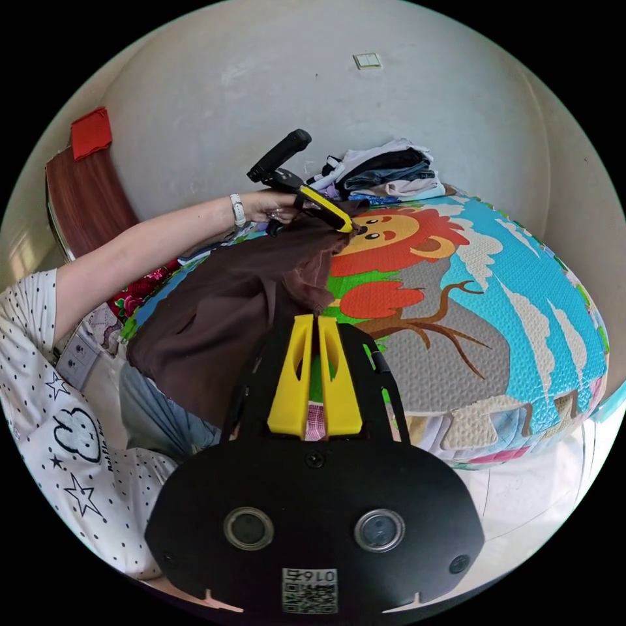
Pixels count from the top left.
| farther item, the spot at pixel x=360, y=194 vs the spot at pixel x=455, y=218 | the spot at pixel x=360, y=194 |
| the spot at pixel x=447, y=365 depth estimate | 121 mm |
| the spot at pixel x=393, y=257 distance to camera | 250 mm |
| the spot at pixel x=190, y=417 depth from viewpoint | 518 mm |
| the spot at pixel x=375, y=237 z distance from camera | 321 mm |
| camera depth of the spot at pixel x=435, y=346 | 137 mm |
